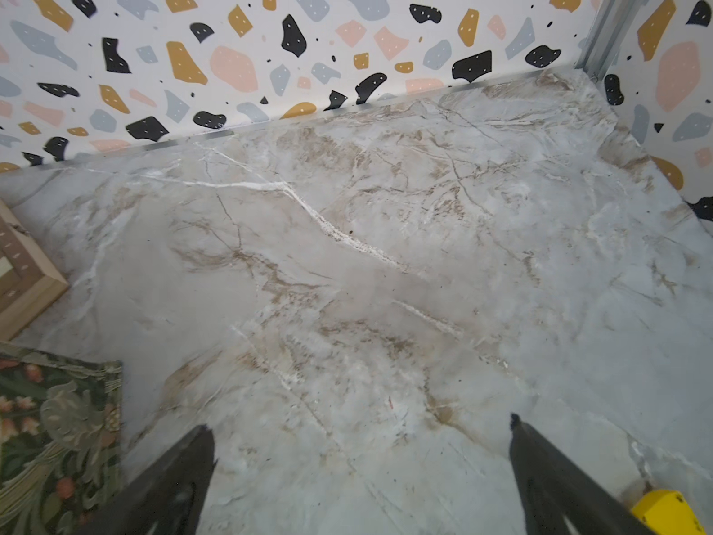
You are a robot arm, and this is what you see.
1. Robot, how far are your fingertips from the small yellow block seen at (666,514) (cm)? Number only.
21.3
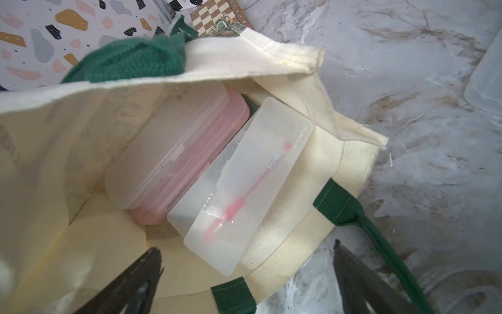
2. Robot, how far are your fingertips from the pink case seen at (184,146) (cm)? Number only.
18.0
